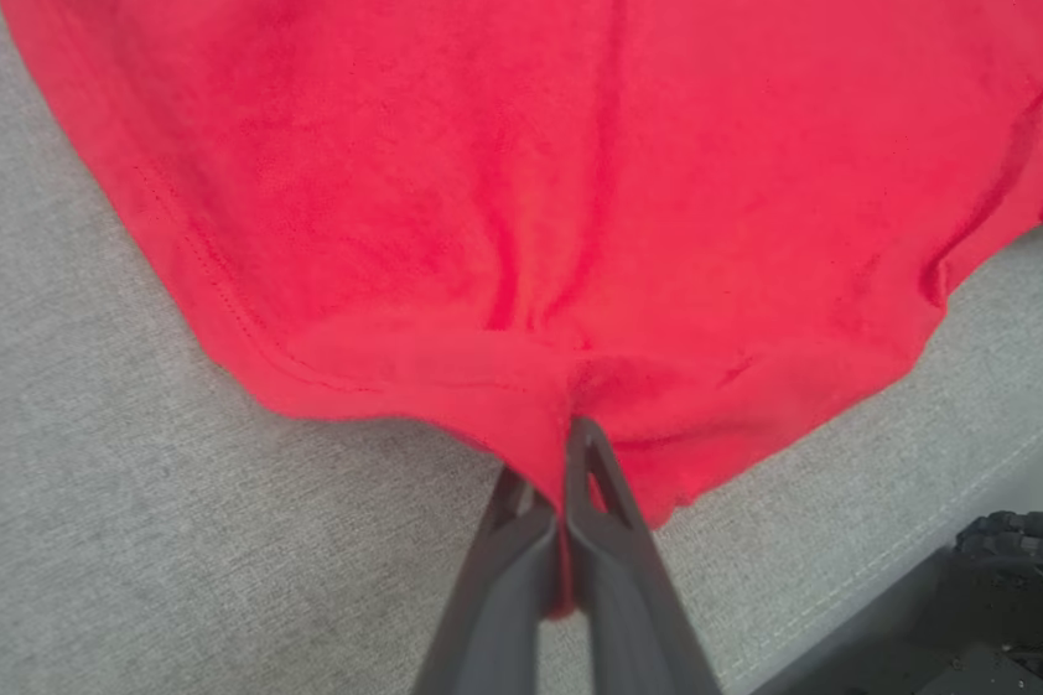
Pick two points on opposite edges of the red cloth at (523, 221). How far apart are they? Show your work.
Actual size ≈ 30.6 cm
Endpoints: (124, 221), (1042, 221)
Size in pixels = 1042 - 124 = 918 px
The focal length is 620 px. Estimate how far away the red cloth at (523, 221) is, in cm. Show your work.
Depth = focal length × actual size / size in pixels = 620 × 30.6 / 918 = 20.7 cm
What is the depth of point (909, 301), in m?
0.214
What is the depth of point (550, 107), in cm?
20.5
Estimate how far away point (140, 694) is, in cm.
15.1
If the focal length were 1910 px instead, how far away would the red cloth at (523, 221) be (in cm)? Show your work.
Depth = focal length × actual size / size in pixels = 1910 × 30.6 / 918 = 63.7 cm
